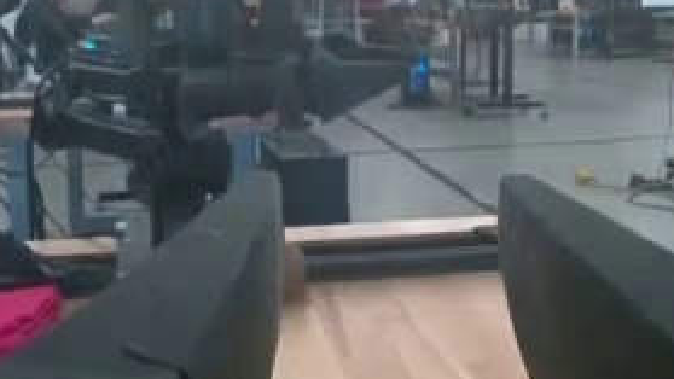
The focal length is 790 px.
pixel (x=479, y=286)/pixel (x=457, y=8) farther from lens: pixel (x=457, y=8)
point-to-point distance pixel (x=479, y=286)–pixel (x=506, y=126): 398 cm
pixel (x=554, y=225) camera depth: 9 cm
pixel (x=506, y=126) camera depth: 465 cm
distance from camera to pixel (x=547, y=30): 481 cm
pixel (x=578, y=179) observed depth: 401 cm
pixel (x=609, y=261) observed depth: 8 cm
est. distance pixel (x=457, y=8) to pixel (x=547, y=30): 58 cm
